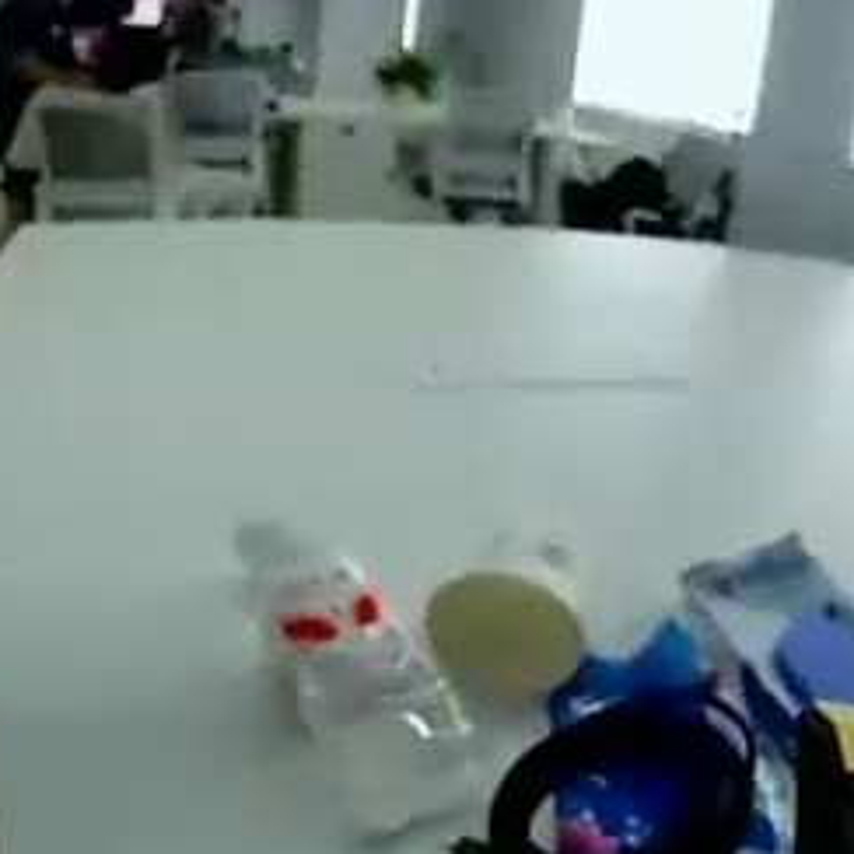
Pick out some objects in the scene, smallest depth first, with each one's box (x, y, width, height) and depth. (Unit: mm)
- clear plastic bottle: [234, 522, 246, 311], 285 mm
- paper cup: [424, 528, 160, 176], 321 mm
- office chair: [662, 133, 76, 109], 2747 mm
- office chair: [161, 70, 109, 144], 2818 mm
- office chair: [430, 94, 109, 130], 3358 mm
- green potted plant: [374, 49, 70, 53], 3531 mm

